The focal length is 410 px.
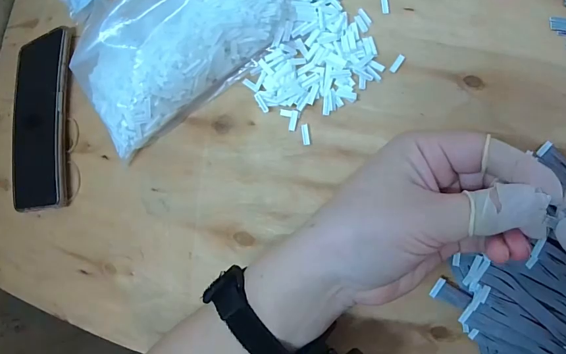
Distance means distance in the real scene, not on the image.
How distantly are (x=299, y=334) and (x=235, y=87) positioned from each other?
0.552 ft

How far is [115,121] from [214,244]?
0.369 ft

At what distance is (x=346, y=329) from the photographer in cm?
25.3

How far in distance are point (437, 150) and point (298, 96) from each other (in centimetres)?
11.3

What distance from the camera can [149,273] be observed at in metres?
0.30

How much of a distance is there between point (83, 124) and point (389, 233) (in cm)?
27.7

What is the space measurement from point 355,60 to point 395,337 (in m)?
0.18

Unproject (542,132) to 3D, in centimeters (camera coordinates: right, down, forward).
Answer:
(16.6, -3.0, 22.2)

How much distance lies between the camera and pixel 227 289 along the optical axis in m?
0.21

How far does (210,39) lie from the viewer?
247 mm

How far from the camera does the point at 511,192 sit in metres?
0.15

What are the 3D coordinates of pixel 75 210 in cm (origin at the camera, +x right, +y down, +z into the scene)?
(-18.3, 2.7, 32.0)

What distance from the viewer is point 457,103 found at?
0.787ft

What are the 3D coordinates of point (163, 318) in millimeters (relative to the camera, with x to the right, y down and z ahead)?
(-97, 109, 294)

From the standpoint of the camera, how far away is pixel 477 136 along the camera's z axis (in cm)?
16.9

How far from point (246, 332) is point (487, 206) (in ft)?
0.45

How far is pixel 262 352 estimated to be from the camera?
0.20m

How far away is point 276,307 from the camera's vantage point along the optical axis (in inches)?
7.71
